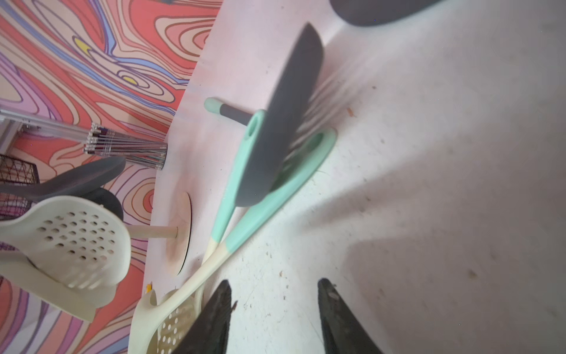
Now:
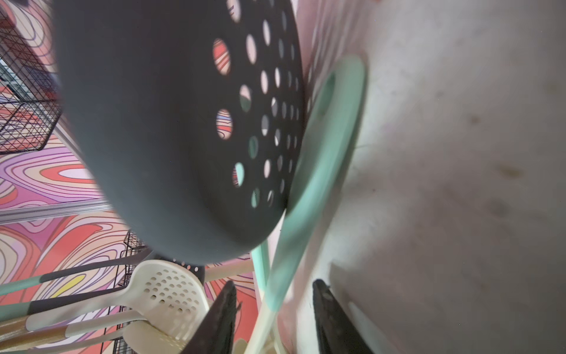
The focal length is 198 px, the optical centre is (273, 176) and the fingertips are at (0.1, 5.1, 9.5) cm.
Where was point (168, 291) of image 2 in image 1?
[74, 236]
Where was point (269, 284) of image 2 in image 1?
[225, 239]
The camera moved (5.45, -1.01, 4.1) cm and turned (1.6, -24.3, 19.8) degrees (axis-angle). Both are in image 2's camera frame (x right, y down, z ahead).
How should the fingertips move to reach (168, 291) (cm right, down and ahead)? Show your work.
Same point in image 1: (74, 236)
Lens distortion: small
Corrected for the turn = (74, 236) rotated by (-1.6, 24.3, -19.8) degrees = (219, 265)
Shift in x = 219 - 168 = 51 px
Pixels from centre = 219 - 273 = -54 px
Depth = (focal length · move right - pixels from centre · move ahead) / shift = (198 · 5.45 - (-54) · 4.1) / 51 = (1079.1 - (-221.4)) / 51 = 1300.5 / 51 = 25.5 cm
Right of the camera ≈ -13.5 cm
Down from the camera ≈ 13.9 cm
Offset = (right, down, depth) - fingertips = (-13.5, 13.9, 25.5) - (0.1, 5.1, 9.5) = (-13.6, 8.8, 16.0) cm
Is that point where the fingertips would close? no
